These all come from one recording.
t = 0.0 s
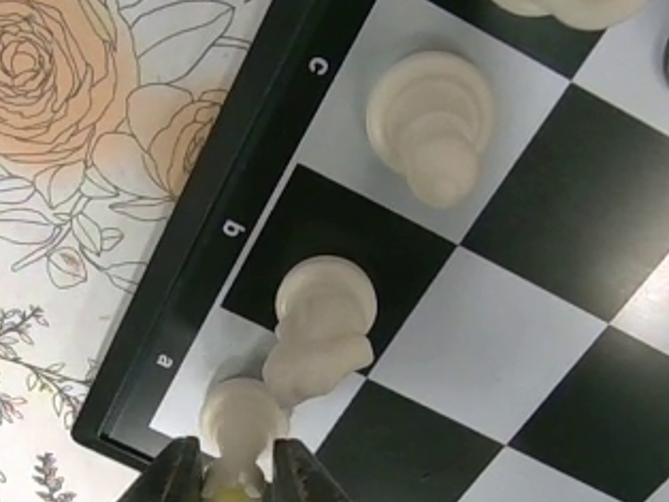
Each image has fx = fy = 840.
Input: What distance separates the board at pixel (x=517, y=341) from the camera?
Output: 15.7 cm.
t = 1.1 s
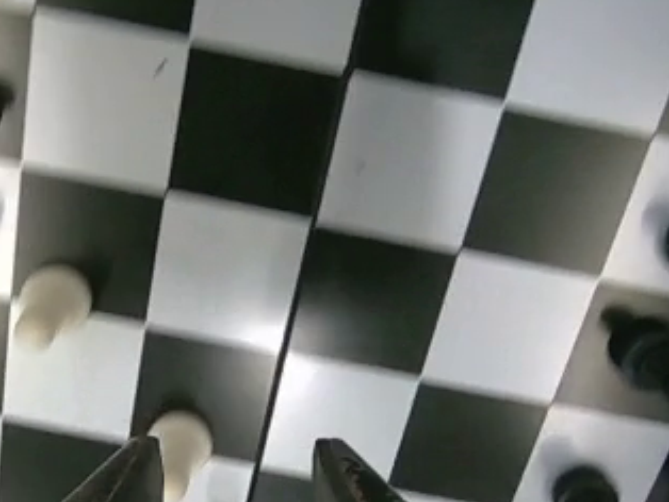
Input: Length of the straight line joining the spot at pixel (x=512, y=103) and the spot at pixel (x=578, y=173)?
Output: 2.1 cm.
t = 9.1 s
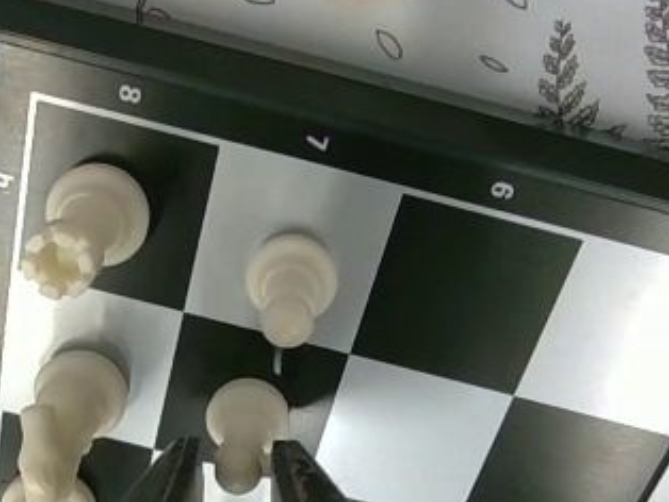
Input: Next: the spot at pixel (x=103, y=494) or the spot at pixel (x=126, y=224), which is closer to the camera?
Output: The spot at pixel (x=126, y=224).
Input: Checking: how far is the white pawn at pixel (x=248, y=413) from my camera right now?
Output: 15.2 cm.
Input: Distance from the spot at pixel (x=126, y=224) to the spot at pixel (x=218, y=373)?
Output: 3.6 cm.
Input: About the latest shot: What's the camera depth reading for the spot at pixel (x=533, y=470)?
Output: 16.3 cm.
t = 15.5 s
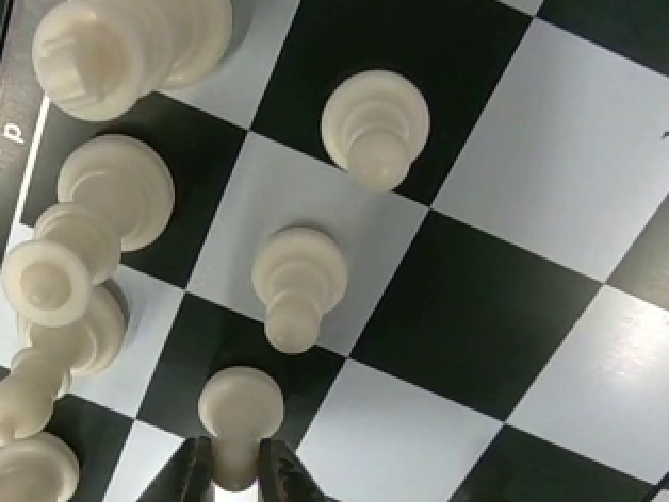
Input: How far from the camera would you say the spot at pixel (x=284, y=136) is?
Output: 13.5 cm.
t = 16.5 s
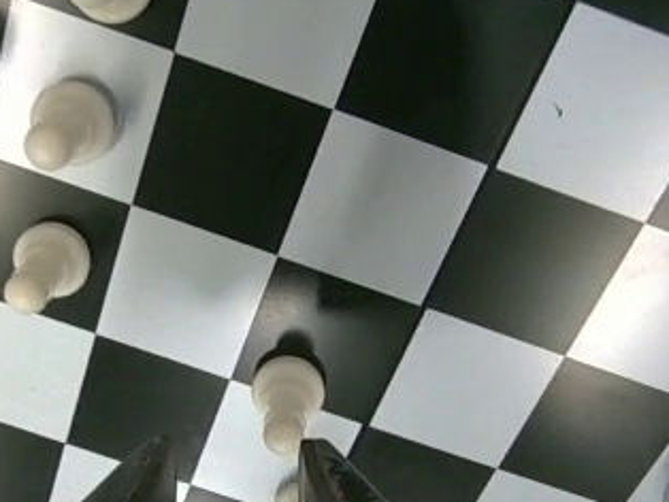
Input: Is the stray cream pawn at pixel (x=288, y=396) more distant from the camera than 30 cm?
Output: No.
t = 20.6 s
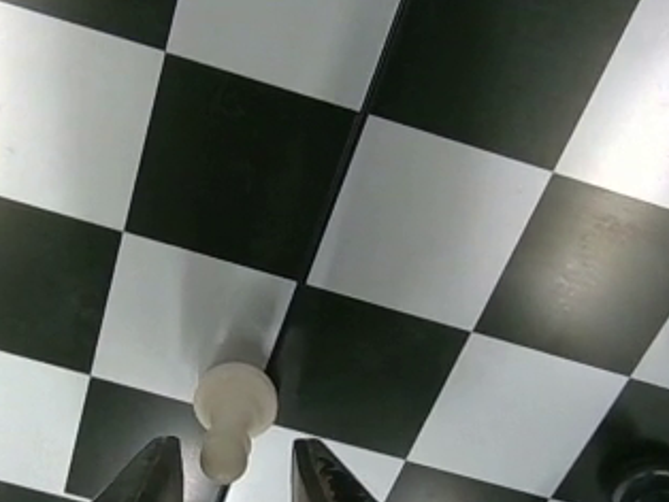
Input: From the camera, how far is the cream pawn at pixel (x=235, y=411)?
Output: 14.9 cm.
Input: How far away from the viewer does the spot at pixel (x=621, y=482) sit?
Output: 16.6 cm.
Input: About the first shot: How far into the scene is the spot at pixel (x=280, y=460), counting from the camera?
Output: 13.8 cm.
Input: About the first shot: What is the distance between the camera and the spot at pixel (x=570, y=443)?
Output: 16.6 cm.
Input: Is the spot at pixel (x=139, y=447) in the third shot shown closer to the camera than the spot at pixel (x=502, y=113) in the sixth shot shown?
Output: No.
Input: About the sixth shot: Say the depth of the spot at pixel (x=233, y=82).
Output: 13.4 cm.
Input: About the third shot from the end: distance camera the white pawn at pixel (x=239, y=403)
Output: 14.9 cm.
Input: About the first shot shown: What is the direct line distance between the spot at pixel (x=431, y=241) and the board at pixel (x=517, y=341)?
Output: 2.6 cm.
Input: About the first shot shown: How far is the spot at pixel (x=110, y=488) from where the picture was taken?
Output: 19.6 cm.
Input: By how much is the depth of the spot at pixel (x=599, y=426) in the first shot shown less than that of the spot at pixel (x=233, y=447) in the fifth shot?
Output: 2.6 cm.
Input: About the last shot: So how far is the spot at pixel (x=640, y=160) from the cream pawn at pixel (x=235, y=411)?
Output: 8.0 cm.
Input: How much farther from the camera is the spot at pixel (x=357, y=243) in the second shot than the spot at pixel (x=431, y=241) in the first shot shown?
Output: 3.5 cm.
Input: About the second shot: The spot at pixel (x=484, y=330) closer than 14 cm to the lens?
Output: No.
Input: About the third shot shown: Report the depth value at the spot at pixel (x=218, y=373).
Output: 15.6 cm.
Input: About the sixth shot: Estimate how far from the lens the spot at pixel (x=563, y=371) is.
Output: 15.9 cm.
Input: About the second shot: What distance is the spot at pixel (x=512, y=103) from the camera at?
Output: 17.8 cm.
